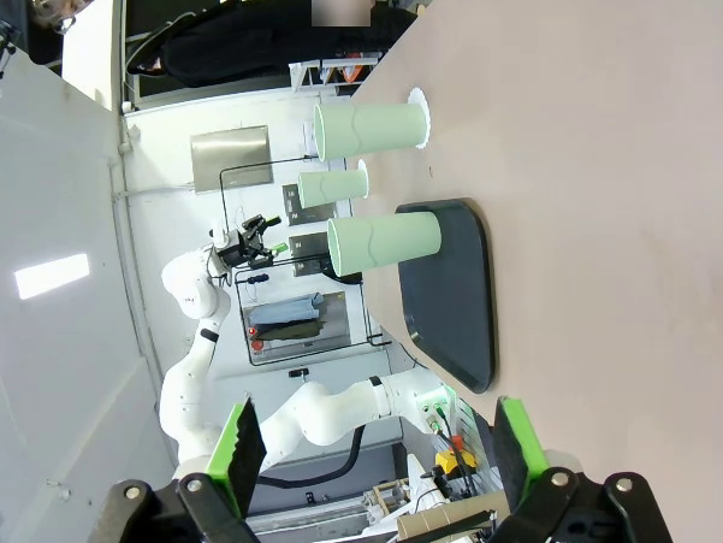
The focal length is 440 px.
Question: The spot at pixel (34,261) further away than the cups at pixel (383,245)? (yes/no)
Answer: yes

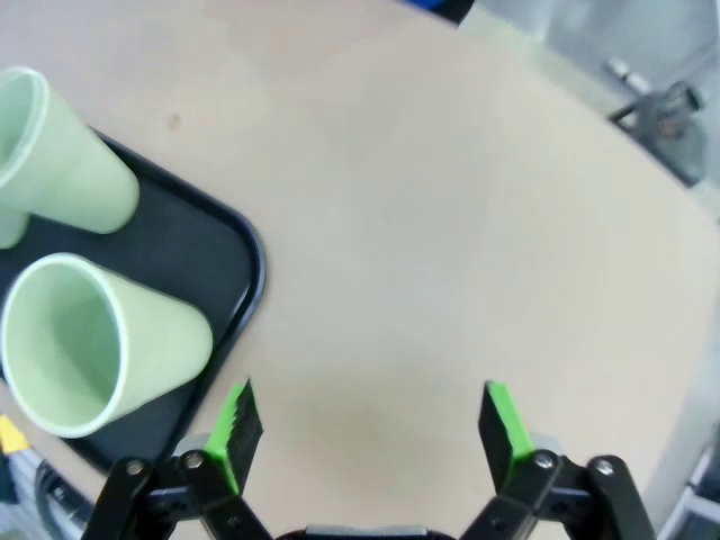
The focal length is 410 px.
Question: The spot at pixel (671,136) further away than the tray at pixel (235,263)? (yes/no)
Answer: yes

